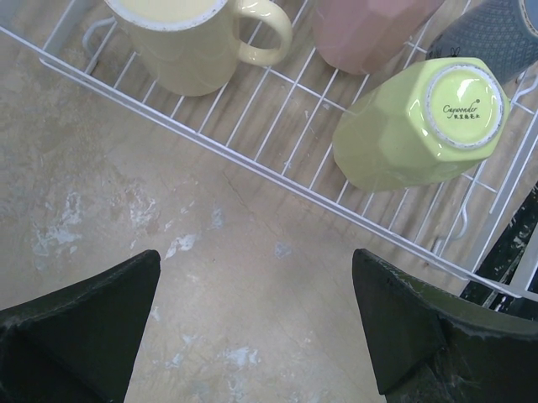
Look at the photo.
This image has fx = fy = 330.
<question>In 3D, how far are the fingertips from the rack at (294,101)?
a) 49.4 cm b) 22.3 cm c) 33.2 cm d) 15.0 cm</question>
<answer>b) 22.3 cm</answer>
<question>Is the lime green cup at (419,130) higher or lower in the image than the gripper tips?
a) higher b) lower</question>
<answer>a) higher</answer>
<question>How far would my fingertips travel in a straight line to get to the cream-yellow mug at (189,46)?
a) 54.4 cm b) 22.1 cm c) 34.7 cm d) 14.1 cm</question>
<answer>d) 14.1 cm</answer>
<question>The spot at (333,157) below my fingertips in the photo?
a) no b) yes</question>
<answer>a) no</answer>
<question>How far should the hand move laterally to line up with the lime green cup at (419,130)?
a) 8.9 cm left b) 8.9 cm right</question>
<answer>b) 8.9 cm right</answer>
